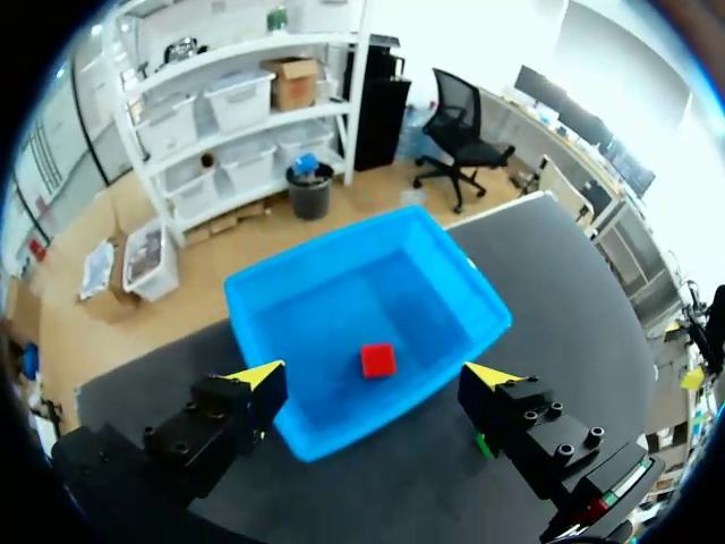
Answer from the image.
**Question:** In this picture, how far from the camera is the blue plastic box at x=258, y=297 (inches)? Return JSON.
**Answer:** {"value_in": 8.8}

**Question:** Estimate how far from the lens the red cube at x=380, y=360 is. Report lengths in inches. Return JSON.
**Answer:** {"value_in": 8.4}

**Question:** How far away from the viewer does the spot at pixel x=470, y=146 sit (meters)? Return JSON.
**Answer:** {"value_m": 1.144}

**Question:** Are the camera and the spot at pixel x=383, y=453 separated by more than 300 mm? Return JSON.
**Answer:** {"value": false}

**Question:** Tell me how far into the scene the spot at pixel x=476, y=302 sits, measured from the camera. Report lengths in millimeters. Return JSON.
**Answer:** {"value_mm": 238}

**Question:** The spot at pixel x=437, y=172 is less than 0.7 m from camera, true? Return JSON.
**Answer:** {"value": false}

